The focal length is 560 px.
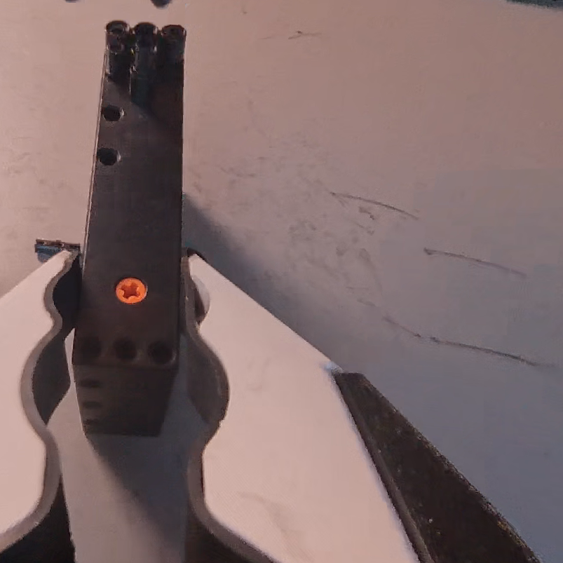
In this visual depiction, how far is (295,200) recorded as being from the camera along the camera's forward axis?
0.230 meters

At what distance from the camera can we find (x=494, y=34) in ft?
1.025

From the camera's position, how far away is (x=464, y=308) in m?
0.223

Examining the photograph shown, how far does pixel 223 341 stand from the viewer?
10.4 cm

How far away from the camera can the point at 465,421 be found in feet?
0.654

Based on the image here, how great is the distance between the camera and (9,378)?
85 mm
